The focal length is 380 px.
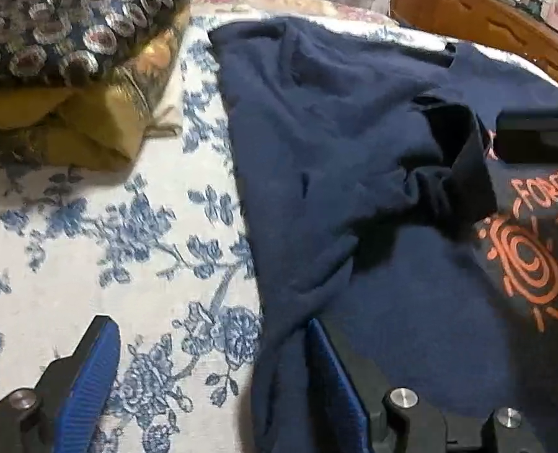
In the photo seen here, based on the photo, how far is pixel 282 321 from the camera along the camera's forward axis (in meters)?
0.125

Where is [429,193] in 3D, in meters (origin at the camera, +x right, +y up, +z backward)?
(0.075, 0.016, -0.179)

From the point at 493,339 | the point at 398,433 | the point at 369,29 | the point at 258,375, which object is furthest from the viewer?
the point at 369,29

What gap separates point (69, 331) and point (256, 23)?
0.247 metres

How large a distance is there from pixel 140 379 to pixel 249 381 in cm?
3.6

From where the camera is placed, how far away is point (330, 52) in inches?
11.13

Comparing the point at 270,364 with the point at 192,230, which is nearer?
the point at 270,364

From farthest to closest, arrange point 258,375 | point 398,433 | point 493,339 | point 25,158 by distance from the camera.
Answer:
1. point 25,158
2. point 493,339
3. point 258,375
4. point 398,433

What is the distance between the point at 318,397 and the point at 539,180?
0.767 feet

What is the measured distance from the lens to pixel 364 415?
77 millimetres

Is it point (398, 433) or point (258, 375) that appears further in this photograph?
point (258, 375)

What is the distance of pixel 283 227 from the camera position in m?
0.158

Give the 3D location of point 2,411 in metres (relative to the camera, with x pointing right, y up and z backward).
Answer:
(-0.057, -0.041, -0.058)

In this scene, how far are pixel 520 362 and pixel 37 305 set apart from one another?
19.5cm

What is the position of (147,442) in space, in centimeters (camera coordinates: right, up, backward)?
(-3.7, -6.7, -9.8)

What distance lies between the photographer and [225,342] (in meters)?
0.125

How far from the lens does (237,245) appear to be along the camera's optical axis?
0.155m

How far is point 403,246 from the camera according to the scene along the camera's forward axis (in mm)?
165

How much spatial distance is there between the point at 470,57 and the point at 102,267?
40.1 centimetres

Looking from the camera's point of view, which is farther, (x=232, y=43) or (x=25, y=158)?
(x=232, y=43)

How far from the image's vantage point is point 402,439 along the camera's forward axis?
0.068m

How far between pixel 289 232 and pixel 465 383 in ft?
0.308

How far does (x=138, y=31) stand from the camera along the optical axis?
159 mm
